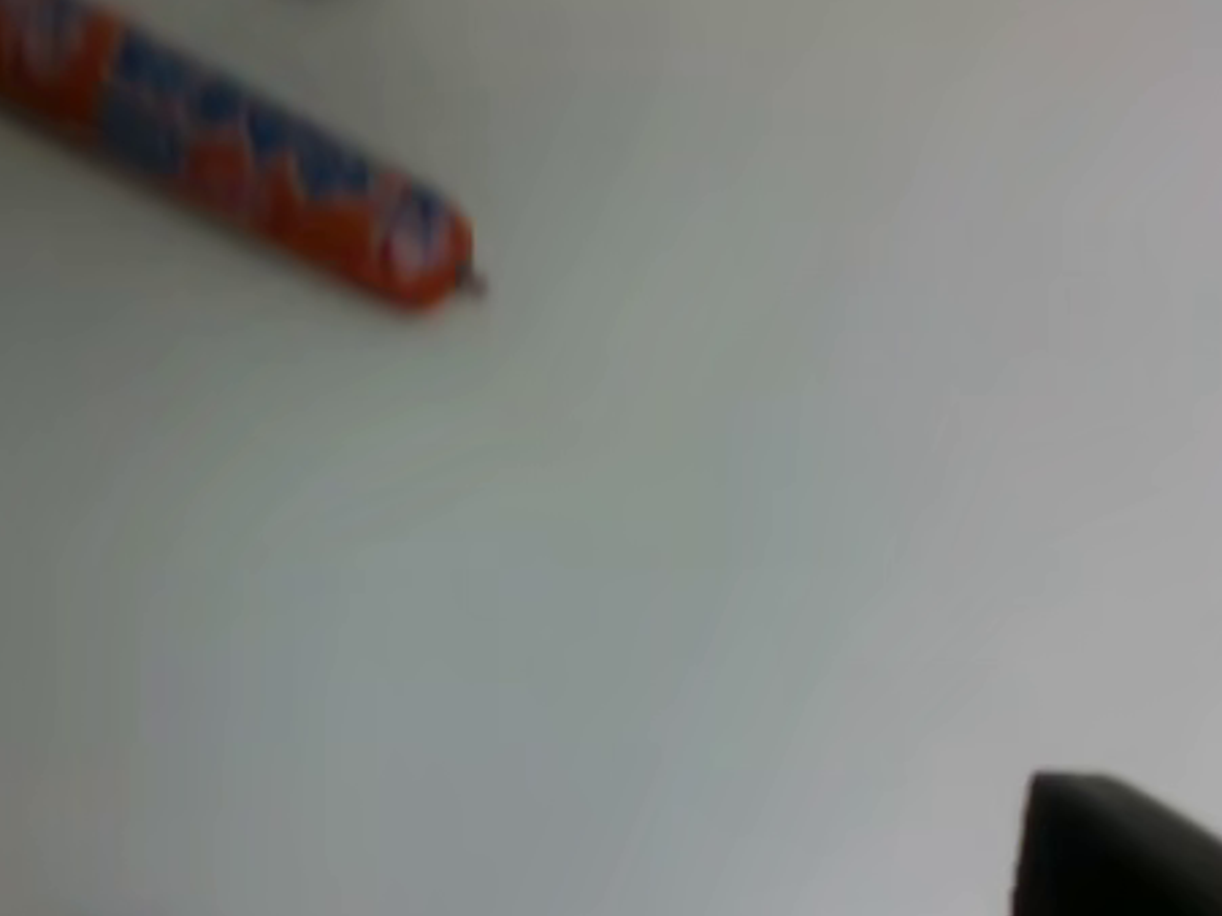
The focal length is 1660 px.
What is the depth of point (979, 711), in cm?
36.6
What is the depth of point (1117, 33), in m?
0.372
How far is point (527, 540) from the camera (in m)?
0.369
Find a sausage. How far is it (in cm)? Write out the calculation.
Pixel: (134, 101)
Endpoints: (103, 154), (162, 45)
Size in pixels = √((162 - 103)² + (154 - 45)²) = 124 px
True size ≈ 2.6 cm
Distance = focal length · true size / size in pixels = 1660 · 2.6 / 124 = 34.8 cm
